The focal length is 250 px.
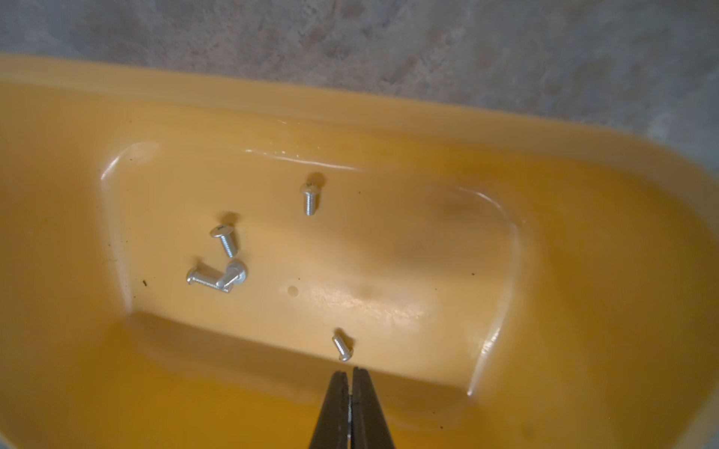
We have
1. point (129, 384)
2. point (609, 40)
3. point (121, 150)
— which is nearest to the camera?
point (609, 40)

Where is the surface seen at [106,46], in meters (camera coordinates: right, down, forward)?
(-0.116, -0.086, 0.121)

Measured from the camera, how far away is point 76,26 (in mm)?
120

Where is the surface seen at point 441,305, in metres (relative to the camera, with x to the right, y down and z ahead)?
(0.048, 0.033, 0.130)

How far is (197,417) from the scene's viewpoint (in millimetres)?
148

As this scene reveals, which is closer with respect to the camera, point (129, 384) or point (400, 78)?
point (400, 78)

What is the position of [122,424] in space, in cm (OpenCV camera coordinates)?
(-12.5, 9.7, 13.9)

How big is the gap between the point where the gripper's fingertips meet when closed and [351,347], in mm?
53

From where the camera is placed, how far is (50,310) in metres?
0.129

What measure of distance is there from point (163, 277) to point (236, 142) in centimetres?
9.6

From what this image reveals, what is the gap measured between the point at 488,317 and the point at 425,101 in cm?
10.1

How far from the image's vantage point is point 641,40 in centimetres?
9.0

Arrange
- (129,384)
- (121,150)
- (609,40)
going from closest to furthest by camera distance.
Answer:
(609,40) → (121,150) → (129,384)

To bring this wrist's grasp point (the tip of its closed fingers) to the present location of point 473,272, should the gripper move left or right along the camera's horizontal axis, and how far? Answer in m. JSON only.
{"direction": "right", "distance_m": 0.059}

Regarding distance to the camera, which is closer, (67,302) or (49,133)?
(49,133)

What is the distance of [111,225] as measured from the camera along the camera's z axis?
5.80 inches

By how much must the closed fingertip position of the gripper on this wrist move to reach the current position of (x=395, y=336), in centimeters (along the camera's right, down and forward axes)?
(2.5, 0.1, 4.5)

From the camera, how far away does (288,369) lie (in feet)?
0.530

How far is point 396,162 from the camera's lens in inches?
4.31

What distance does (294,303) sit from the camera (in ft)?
0.474

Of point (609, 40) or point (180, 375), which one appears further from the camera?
point (180, 375)

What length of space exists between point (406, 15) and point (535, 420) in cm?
16.2

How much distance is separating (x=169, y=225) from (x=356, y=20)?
13.4 cm

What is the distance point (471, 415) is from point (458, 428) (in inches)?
0.41

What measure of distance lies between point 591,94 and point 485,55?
0.042 meters

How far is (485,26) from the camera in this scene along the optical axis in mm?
95

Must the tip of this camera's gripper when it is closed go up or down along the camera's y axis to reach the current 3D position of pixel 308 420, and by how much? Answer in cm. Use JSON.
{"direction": "down", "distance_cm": 5.3}
